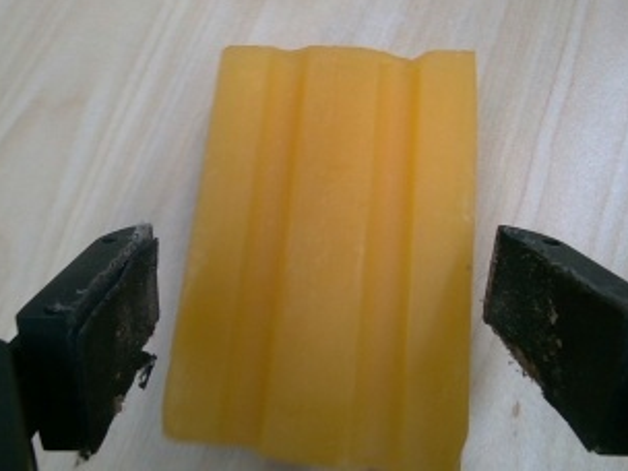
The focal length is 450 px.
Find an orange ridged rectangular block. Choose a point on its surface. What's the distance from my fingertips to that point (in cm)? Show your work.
Where the fingertips would meet: at (321, 253), depth: about 11.4 cm
Orange ridged rectangular block: at (331, 255), depth: about 11.2 cm
Ahead = object depth - fingertip depth = 11.2 - 11.4 = -0.2 cm
Right of the fingertips: about 0.2 cm
Down from the fingertips: about 0.0 cm
Straight-line distance = sqrt(ahead^2 + right^2 + down^2) = sqrt((-0.2)^2 + 0.2^2 + 0.0^2) = 0.3 cm
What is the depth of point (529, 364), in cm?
8.4
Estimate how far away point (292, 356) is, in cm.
10.8
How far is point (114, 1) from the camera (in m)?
0.178
